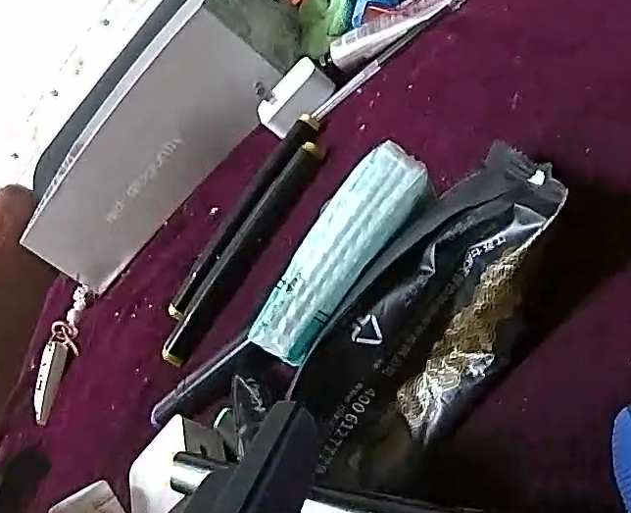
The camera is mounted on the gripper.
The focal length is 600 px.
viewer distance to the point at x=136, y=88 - 42.6 centimetres.
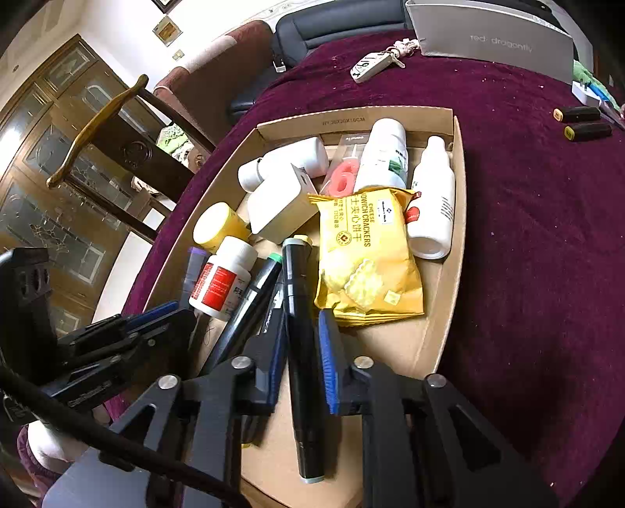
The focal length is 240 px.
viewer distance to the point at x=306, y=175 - 17.0 centimetres.
